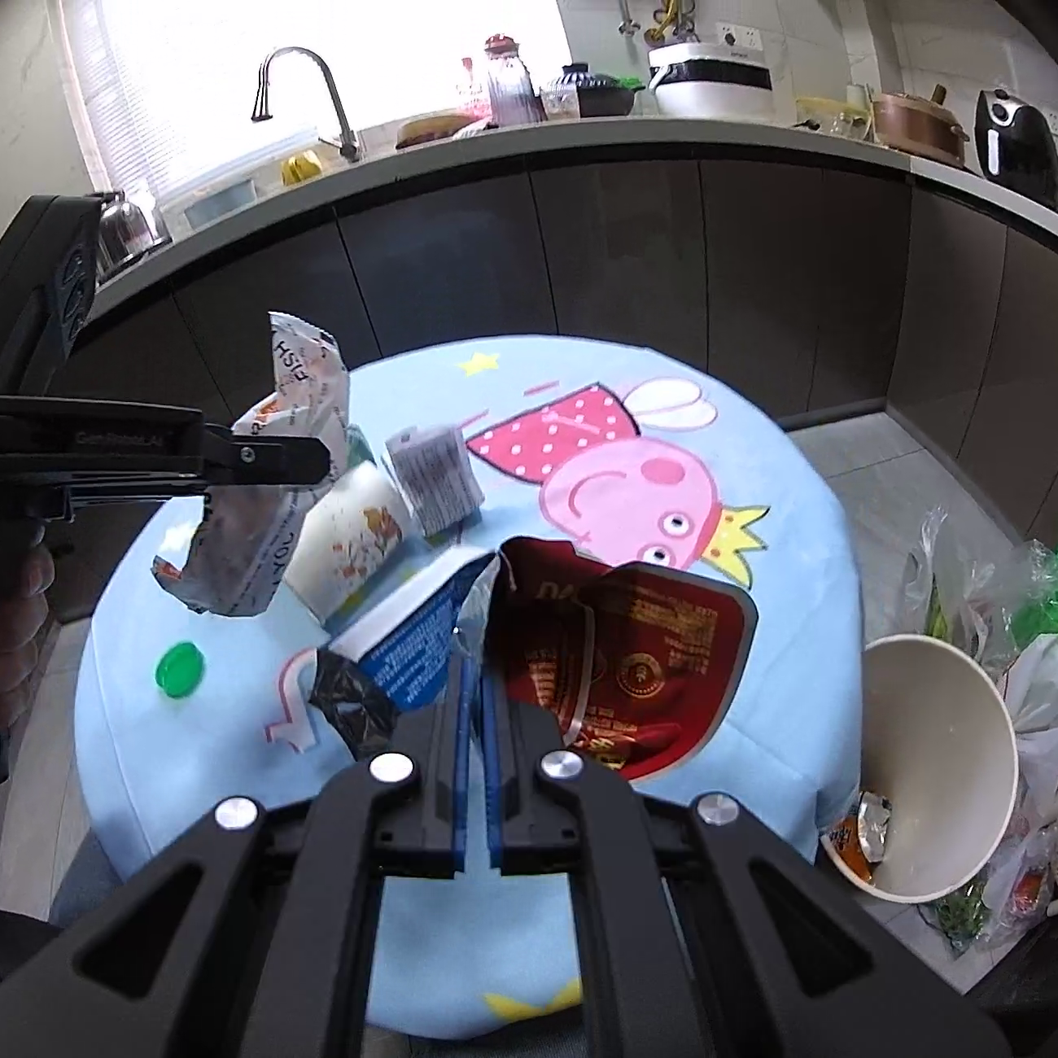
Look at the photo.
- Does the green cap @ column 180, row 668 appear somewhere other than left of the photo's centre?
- no
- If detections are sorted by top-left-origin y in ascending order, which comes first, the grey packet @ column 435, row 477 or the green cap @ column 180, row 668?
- the grey packet
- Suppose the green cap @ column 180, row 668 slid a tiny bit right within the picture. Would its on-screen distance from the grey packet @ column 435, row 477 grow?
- no
